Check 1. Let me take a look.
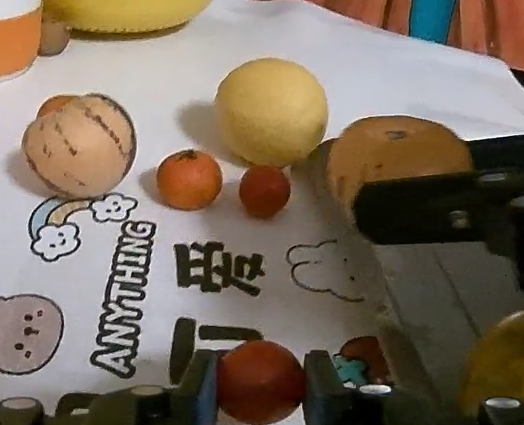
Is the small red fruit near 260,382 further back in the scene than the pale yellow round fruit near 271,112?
no

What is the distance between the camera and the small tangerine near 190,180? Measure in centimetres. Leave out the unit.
25.7

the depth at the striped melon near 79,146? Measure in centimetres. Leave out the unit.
23.2

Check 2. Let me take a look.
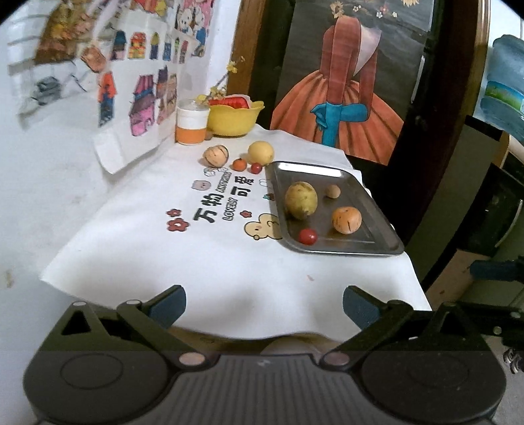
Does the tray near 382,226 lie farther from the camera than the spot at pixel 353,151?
no

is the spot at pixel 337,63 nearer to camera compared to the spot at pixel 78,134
no

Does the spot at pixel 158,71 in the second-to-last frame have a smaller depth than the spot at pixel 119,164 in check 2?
no

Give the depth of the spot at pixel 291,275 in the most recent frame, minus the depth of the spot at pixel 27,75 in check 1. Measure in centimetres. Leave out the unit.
-7.8

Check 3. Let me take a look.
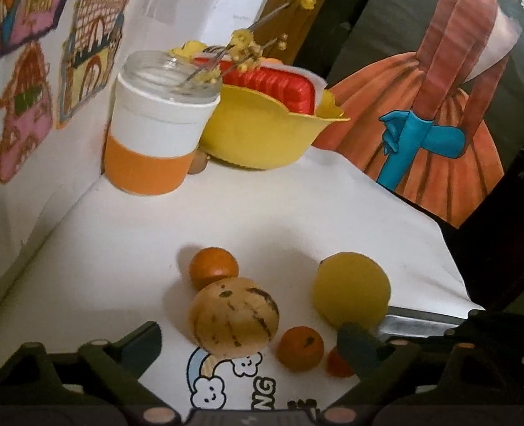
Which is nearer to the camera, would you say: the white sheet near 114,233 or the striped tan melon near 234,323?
striped tan melon

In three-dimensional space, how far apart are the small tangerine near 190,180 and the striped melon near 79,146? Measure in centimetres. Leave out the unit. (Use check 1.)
5.2

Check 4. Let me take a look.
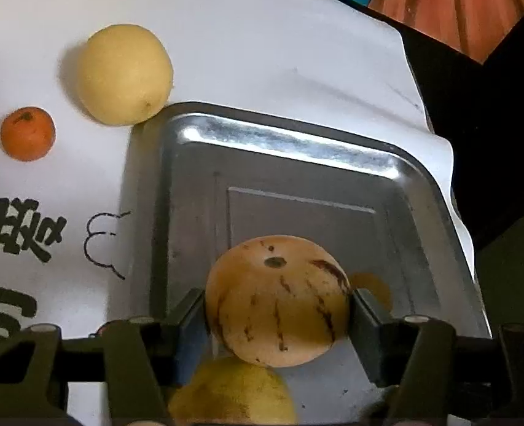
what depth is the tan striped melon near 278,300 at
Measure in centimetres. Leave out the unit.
13.6

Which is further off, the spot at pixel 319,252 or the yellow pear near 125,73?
yellow pear near 125,73

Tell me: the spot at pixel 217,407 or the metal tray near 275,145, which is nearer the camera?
spot at pixel 217,407

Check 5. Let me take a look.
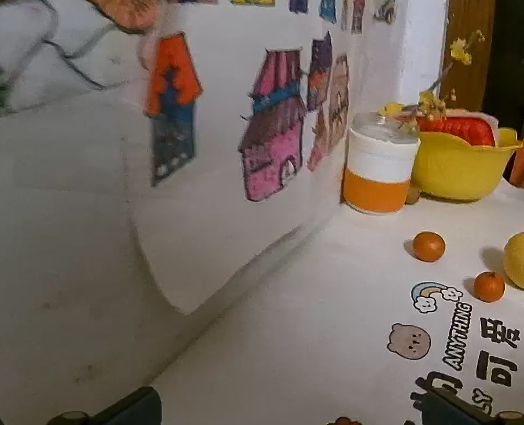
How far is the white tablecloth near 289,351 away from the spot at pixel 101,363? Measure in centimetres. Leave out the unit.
12.5

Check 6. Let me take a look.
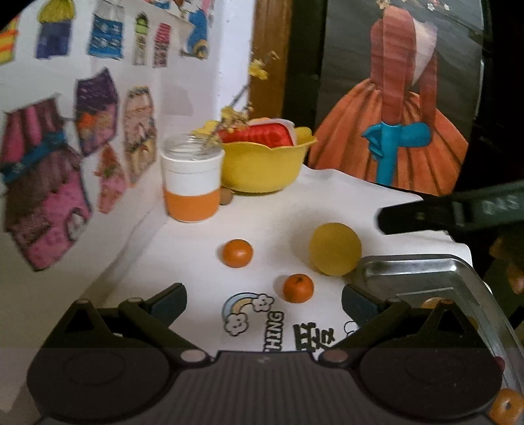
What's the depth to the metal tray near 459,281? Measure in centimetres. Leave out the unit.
24.5

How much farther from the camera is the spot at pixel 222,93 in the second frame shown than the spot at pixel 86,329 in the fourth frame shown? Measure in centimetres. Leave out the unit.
42.9

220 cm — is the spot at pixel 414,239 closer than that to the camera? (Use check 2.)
yes

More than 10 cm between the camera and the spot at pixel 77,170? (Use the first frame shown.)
yes

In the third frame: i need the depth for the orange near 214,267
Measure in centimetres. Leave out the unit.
19.2

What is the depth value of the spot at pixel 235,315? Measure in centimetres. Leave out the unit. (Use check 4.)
13.7

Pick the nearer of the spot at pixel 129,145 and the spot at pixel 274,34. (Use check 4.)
spot at pixel 129,145

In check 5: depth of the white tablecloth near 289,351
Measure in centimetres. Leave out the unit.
26.2

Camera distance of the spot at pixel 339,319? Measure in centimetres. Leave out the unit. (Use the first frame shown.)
22.3

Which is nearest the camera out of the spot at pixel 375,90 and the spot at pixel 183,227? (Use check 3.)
spot at pixel 183,227

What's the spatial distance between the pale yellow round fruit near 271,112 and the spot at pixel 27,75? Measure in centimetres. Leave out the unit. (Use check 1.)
18.0

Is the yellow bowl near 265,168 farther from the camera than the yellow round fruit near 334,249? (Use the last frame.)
yes

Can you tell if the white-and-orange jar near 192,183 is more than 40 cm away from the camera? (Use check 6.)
no

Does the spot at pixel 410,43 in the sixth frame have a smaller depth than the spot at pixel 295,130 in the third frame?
no

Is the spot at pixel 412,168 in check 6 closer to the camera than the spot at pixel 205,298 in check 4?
no

